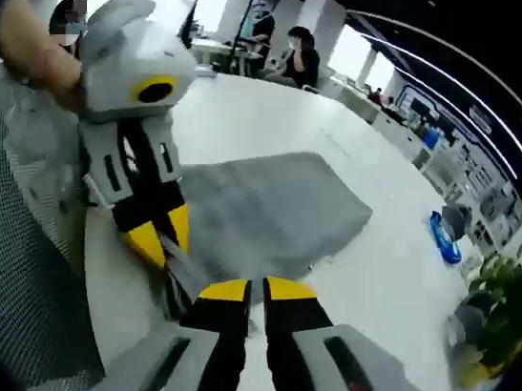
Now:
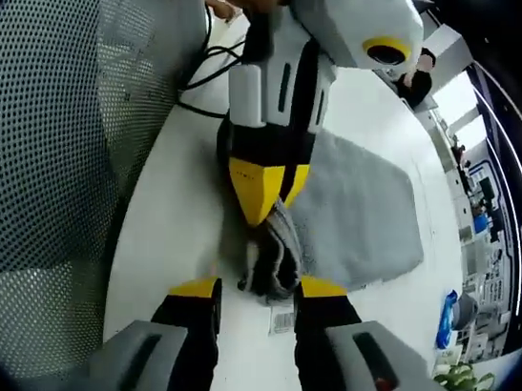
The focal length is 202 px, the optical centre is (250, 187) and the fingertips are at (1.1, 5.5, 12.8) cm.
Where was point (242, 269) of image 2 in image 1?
[163, 306]
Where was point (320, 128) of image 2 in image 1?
[185, 169]
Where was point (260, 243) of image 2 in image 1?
[166, 285]
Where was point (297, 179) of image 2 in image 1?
[176, 222]
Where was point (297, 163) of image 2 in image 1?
[167, 211]
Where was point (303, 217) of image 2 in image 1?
[207, 245]
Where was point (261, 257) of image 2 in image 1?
[169, 293]
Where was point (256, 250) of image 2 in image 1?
[165, 290]
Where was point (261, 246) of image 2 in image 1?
[167, 286]
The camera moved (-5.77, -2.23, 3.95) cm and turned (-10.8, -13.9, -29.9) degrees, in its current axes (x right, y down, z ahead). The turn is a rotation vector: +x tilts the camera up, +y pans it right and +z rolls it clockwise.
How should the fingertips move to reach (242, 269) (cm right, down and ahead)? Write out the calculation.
Match in image 1: (163, 306)
Lens distortion: too large to triangulate
Estimated depth: about 13.8 cm
Right of the camera: about -0.6 cm
Down from the camera: about 5.9 cm
From the fingertips = (right, down, depth) - fingertips = (-0.6, 5.9, 13.8) - (1.1, 5.5, 12.8) = (-1.7, 0.4, 1.0) cm
Between the fingers? maybe
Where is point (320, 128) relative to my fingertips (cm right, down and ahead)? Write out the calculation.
Match in image 1: (185, 169)
Lens distortion: too large to triangulate
Estimated depth: about 14.0 cm
Right of the camera: about 5.2 cm
Down from the camera: about -4.5 cm
From the fingertips = (right, down, depth) - fingertips = (5.2, -4.5, 14.0) - (1.1, 5.5, 12.8) = (4.1, -10.0, 1.2) cm
Between the fingers? no
